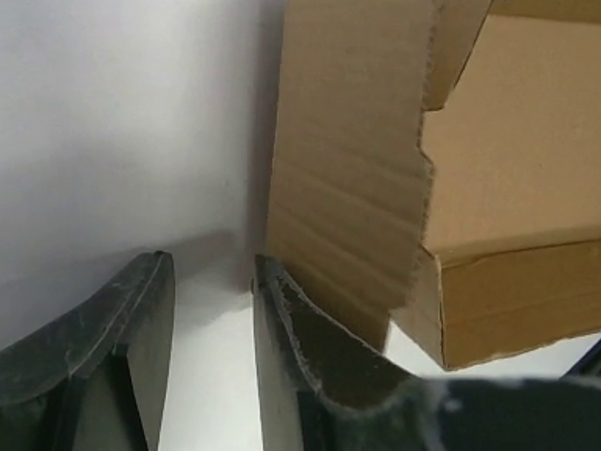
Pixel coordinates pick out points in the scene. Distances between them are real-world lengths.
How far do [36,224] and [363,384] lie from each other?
82mm

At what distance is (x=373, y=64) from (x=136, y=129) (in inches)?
2.13

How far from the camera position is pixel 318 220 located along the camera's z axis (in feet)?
0.458

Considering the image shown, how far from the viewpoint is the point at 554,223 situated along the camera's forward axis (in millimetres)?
255

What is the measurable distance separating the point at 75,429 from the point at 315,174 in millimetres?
87

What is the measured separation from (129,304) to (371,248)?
0.049m

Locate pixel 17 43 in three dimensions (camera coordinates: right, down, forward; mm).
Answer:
(-54, -35, 110)

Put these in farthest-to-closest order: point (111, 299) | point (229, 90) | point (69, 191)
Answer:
point (229, 90)
point (69, 191)
point (111, 299)

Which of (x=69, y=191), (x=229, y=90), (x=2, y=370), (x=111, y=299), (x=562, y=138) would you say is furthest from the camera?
(x=562, y=138)

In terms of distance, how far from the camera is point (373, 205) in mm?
123

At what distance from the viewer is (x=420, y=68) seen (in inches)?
4.27

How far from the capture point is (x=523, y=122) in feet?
0.733

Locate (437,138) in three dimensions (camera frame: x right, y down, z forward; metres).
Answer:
(0.044, -0.028, 0.203)

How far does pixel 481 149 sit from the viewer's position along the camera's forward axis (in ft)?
0.711

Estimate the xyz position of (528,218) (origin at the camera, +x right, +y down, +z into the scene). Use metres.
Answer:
(0.086, -0.003, 0.245)

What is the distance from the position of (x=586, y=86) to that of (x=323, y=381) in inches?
7.96

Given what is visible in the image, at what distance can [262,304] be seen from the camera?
0.399 ft

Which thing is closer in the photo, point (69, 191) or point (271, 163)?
point (69, 191)

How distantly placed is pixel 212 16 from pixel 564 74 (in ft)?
0.469

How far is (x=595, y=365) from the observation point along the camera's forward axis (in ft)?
1.470

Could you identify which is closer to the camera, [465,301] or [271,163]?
[271,163]

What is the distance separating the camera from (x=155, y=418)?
127 mm

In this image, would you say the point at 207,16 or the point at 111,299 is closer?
the point at 111,299
